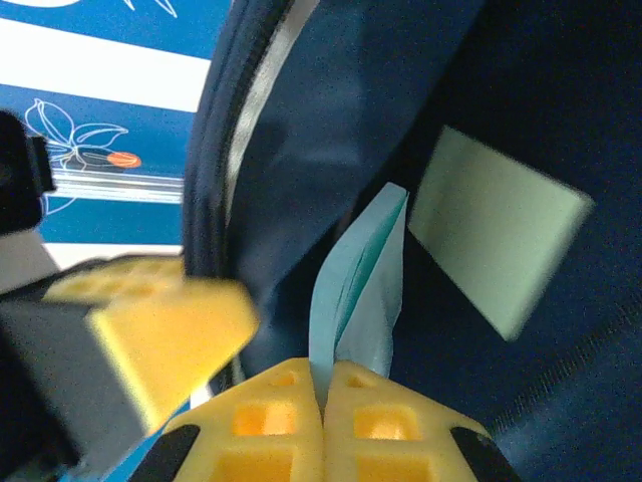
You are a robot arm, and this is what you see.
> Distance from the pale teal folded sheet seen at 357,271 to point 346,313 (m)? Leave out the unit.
0.01
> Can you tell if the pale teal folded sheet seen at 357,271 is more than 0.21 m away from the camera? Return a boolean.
False
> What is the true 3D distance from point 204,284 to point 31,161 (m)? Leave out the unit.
0.09
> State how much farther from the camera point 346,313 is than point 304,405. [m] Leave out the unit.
0.03
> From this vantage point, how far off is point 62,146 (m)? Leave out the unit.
0.70
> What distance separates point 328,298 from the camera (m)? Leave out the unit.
0.10
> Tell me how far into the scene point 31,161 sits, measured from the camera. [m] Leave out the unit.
0.14
